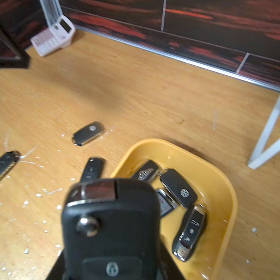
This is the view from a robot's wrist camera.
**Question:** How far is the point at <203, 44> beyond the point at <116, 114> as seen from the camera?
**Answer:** About 0.087 m

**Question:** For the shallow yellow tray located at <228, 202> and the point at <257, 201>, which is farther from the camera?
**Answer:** The point at <257, 201>

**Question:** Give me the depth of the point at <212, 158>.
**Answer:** About 0.361 m

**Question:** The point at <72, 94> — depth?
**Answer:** About 0.435 m

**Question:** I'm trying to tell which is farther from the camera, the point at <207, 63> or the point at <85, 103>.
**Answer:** The point at <207, 63>

